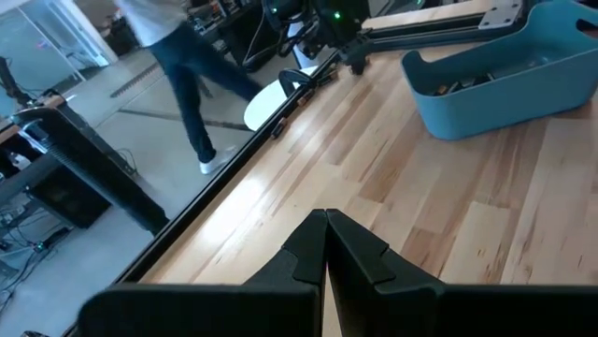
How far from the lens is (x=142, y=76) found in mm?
4854

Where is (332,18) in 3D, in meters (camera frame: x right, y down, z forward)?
(0.053, -0.260, 0.513)

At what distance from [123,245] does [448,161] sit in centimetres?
224.8

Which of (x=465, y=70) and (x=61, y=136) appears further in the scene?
(x=61, y=136)

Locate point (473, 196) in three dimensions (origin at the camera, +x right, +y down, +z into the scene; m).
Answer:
(0.183, 0.027, 0.319)

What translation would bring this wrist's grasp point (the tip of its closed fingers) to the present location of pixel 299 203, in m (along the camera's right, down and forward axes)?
(-0.012, 0.026, 0.309)

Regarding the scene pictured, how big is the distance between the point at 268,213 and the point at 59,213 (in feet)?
8.528

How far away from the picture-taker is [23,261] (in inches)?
95.62

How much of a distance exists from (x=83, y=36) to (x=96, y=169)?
16.057 feet

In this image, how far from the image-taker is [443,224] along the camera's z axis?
311mm

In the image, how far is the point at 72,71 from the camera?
480.6cm

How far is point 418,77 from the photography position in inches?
17.39

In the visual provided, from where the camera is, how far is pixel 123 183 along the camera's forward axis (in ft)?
4.655

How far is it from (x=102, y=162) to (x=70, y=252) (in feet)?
4.715

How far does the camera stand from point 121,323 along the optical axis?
0.118 feet

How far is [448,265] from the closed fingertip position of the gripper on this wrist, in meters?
0.223

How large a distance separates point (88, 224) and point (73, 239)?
0.495 ft

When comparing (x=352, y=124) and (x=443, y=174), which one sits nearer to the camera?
(x=443, y=174)

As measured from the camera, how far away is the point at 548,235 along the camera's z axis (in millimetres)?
263

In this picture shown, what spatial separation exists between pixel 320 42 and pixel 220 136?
7.588 ft

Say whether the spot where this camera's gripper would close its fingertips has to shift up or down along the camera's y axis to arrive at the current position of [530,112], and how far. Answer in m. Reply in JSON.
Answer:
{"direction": "up", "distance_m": 0.086}

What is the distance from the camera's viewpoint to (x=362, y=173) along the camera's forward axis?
0.410 m

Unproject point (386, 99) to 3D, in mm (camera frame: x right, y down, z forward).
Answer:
(144, -120, 510)

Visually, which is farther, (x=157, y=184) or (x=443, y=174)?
(x=157, y=184)

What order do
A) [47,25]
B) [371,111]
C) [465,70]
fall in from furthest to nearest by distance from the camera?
[47,25]
[371,111]
[465,70]

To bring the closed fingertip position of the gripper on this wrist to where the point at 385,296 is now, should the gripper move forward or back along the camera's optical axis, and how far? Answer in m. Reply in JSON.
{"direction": "back", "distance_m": 0.056}

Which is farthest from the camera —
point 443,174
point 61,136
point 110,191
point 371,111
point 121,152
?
point 121,152
